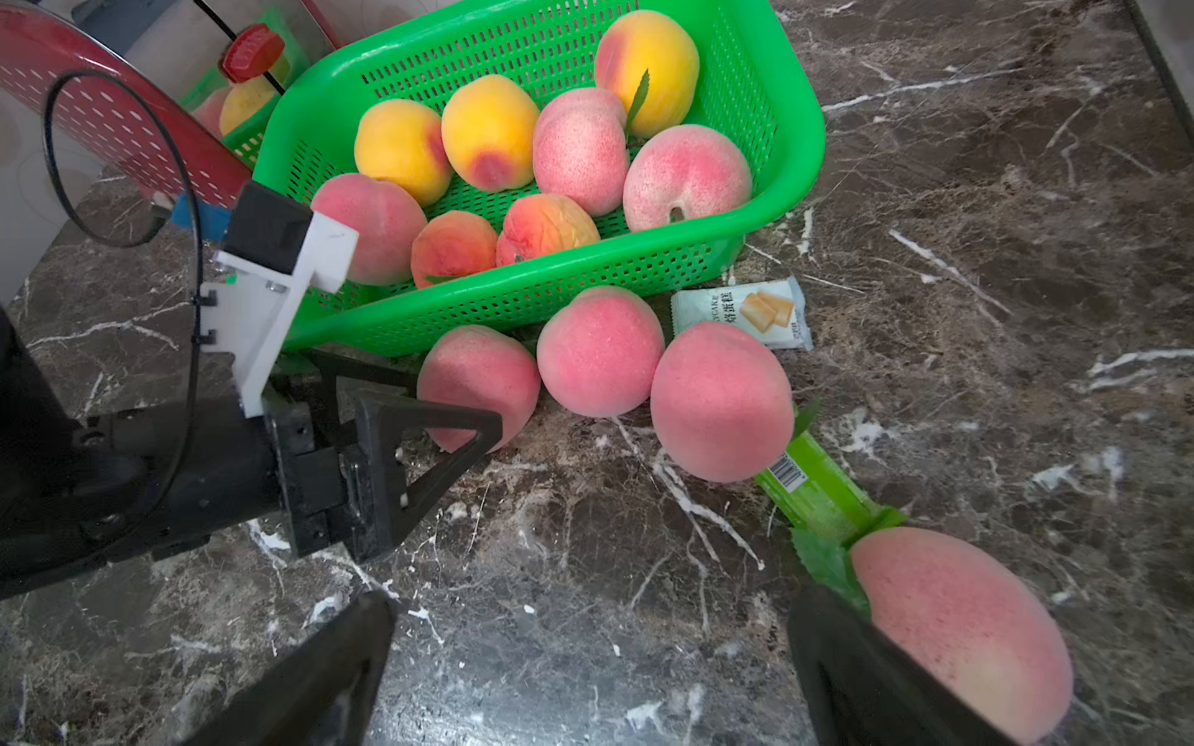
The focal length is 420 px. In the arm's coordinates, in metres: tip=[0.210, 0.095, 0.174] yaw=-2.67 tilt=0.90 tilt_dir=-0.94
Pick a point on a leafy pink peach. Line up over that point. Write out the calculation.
Leafy pink peach: at (957, 633)
Going straight down, the gripper lands at: (655, 586)
Offset right in the picture: about 0.117 m
Offset up in the picture: about -0.011 m
Picture right, in the arm's axes = (cos(yaw), sin(yaw)) = (cos(-2.67), sin(-2.67)) = (-0.891, -0.454)
Picture up, in the arm's axes = (-sin(yaw), cos(yaw)) = (0.454, -0.891)
Move = offset right * picture right + offset up * picture up = 0.117 * (-0.891, -0.454) + (-0.011) * (0.454, -0.891) = (-0.109, -0.043) m
New position = tip + move = (0.210, 0.095) + (-0.109, -0.043) = (0.101, 0.052) m
Distance to move = sqrt((-0.109)^2 + (-0.043)^2) = 0.117 m
Lined up before the move (within 0.02 m)? 0.117 >= 0.02, so no
